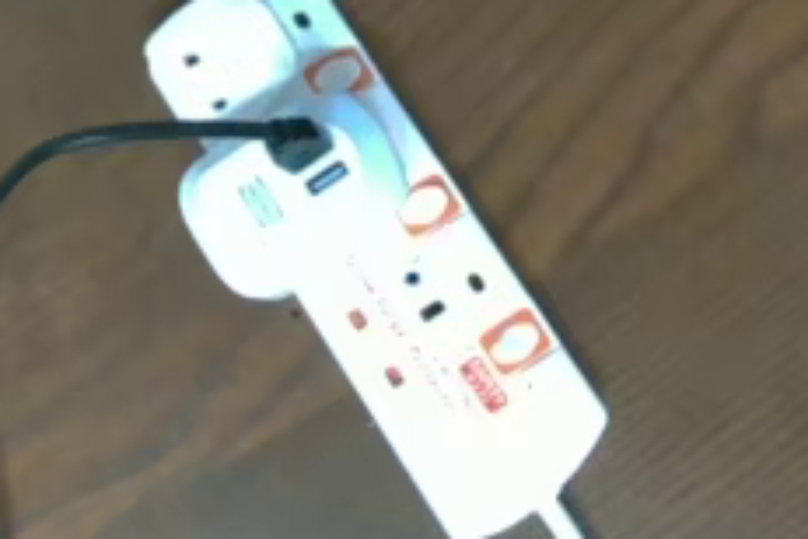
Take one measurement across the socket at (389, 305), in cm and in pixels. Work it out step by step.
Physical span: about 20.8 cm
Opposite edges: (185, 5), (531, 514)
Span in pixels = sqrt((531 - 185)^2 + (514 - 5)^2) = 615 px
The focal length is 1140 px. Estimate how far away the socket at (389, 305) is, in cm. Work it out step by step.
Distance from the camera = focal length * physical span / span in pixels = 1140 * 20.8 / 615 = 38.6 cm
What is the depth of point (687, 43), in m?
0.403
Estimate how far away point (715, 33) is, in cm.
40.2
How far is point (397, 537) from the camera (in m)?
0.395
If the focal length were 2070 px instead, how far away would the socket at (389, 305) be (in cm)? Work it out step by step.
Distance from the camera = focal length * physical span / span in pixels = 2070 * 20.8 / 615 = 70.0 cm
